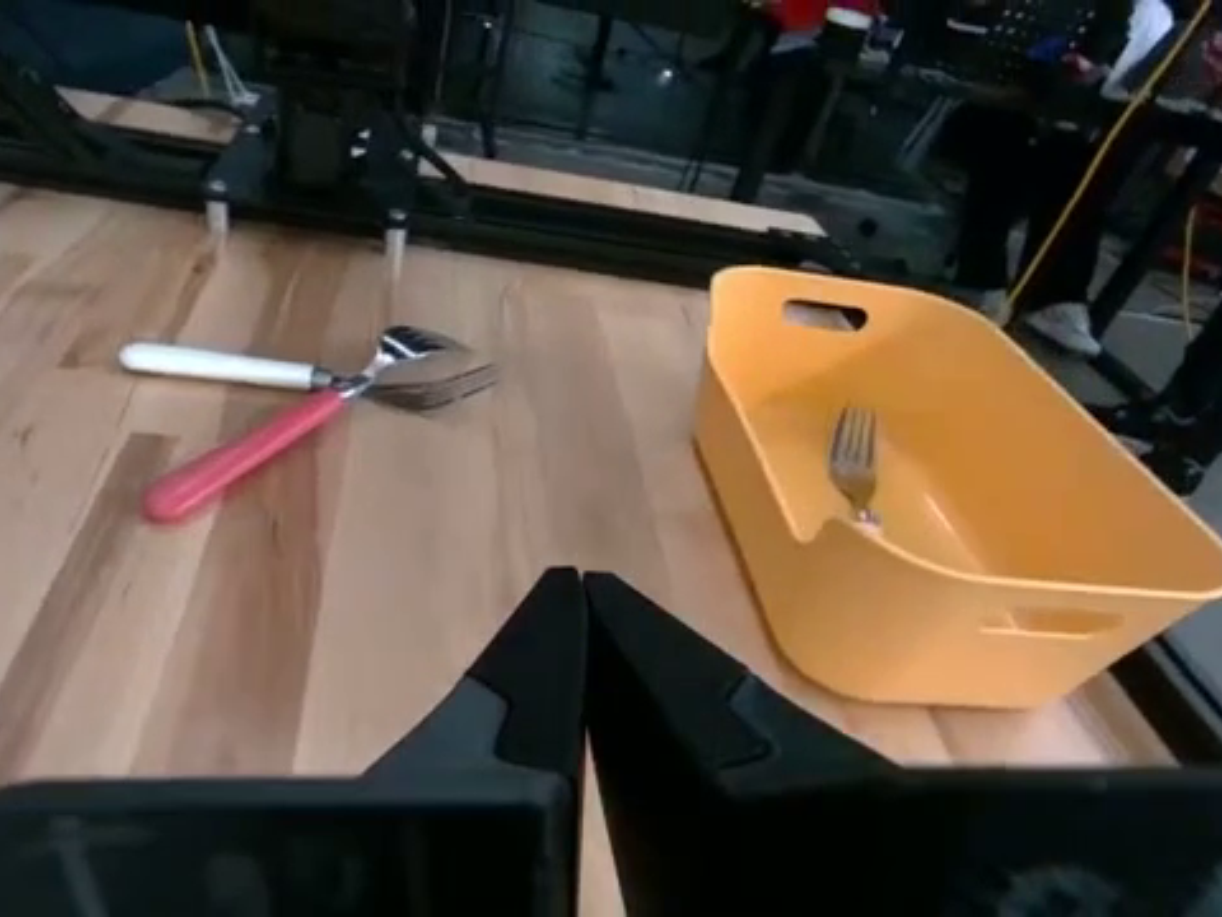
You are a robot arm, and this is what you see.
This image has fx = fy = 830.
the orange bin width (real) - 0.209 metres
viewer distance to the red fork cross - 0.358 metres
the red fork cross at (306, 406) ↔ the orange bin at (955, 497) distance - 0.302 metres
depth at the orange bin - 0.388 metres
